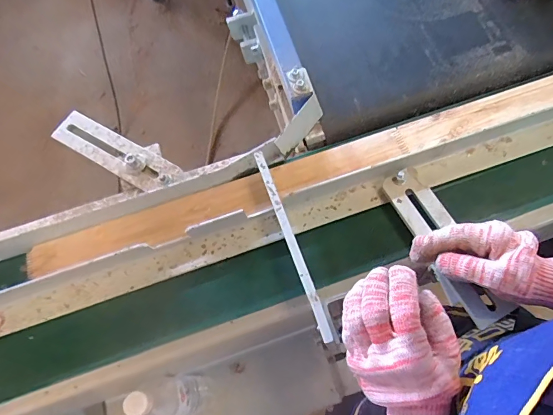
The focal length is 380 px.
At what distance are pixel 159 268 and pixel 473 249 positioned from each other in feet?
1.23

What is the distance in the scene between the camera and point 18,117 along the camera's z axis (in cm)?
193.1

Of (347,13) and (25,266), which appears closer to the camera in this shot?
(25,266)

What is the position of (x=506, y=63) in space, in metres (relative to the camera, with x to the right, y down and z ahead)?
(0.339, -0.212, 0.531)

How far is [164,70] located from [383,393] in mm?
1828

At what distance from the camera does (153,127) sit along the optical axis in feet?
6.32

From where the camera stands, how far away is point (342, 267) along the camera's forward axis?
0.48 meters

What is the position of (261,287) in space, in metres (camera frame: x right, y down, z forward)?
(-0.015, 0.101, 0.478)

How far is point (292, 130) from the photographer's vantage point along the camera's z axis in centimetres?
51.4

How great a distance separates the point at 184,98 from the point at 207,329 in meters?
1.55

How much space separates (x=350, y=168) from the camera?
50.9 centimetres

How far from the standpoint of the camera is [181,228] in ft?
1.71

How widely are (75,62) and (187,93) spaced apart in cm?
53.9

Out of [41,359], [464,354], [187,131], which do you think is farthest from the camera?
[187,131]

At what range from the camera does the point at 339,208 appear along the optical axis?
0.49 metres

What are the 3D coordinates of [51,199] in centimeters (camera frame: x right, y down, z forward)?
(-88.5, -2.2, 170.3)

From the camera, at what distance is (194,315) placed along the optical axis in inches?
19.09

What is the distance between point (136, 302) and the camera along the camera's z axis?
500 millimetres

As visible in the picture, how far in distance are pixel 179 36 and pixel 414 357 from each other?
2.00m

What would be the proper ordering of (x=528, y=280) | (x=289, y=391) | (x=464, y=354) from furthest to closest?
(x=289, y=391) → (x=464, y=354) → (x=528, y=280)

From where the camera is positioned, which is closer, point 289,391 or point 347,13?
point 347,13

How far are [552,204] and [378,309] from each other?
12.49 inches
